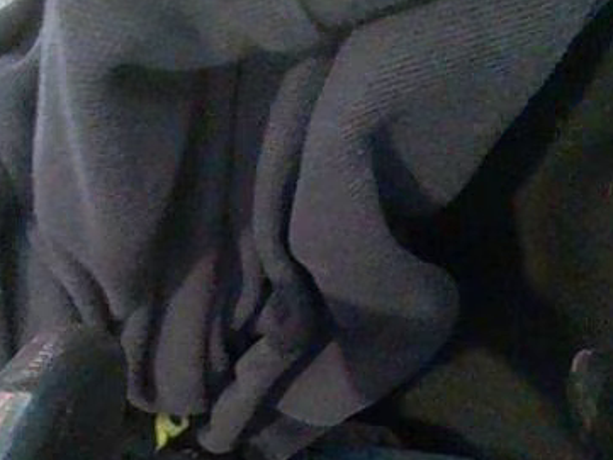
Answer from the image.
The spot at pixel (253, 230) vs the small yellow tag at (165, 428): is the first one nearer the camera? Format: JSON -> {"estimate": true}
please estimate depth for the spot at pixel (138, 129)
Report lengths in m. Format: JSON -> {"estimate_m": 0.110}
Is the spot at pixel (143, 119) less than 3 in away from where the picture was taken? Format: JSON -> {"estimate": false}
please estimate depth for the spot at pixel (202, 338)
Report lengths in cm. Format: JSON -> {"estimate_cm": 14.8}
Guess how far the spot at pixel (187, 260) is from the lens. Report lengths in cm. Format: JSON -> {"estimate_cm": 13.7}
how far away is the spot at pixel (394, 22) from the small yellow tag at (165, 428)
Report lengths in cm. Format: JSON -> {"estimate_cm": 13.5}
